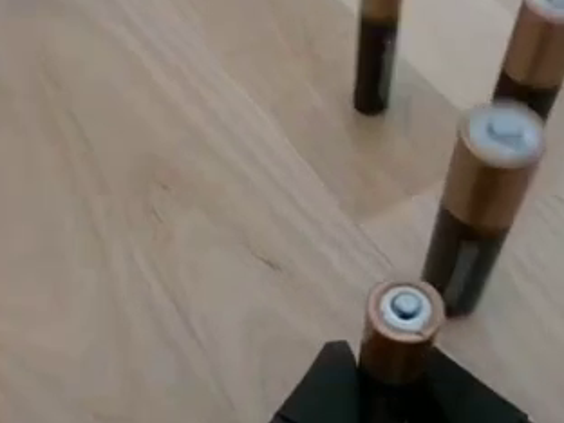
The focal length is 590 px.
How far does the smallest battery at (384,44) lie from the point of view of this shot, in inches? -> 5.6 inches.
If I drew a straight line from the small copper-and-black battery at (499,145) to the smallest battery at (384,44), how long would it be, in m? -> 0.065 metres.
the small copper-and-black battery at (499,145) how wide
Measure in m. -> 0.012 metres.
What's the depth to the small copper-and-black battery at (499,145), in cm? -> 8.8 centimetres.
